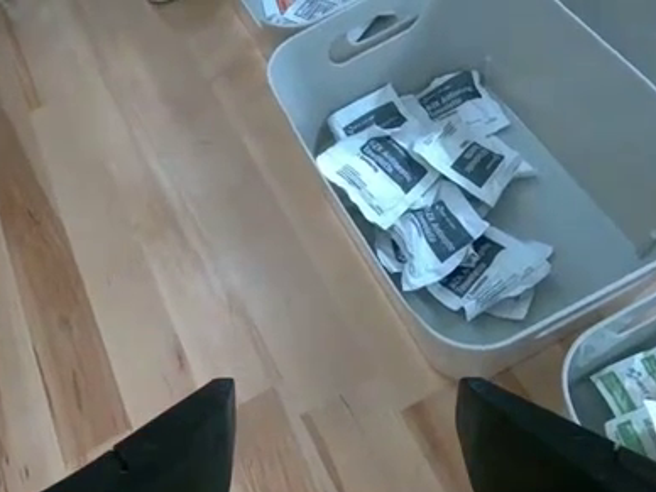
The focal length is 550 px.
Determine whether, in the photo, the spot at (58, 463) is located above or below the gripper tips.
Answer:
below
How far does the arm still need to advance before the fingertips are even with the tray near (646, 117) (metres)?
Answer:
~0.158 m
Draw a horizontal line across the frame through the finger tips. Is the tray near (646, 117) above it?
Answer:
yes
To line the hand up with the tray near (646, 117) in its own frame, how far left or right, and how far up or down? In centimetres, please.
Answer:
14.0 cm to the right; 4.8 cm up
